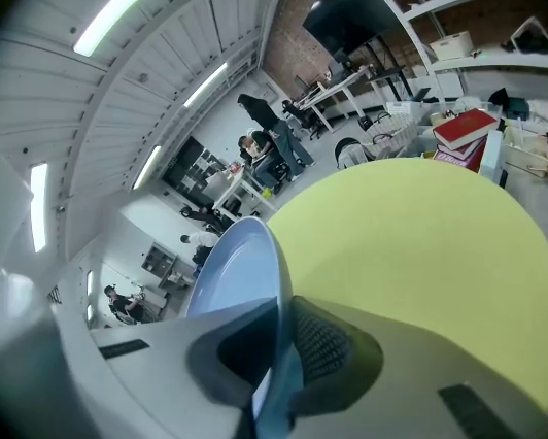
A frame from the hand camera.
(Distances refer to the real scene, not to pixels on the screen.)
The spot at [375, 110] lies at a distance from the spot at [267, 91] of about three hundred fifty-six centimetres.
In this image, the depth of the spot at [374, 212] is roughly twenty-one centimetres.
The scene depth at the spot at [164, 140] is three hundred forty-five centimetres.
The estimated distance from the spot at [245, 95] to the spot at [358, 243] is two hundred fifty-two centimetres.
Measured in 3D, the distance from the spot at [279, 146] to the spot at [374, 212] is two hundred thirty-five centimetres.
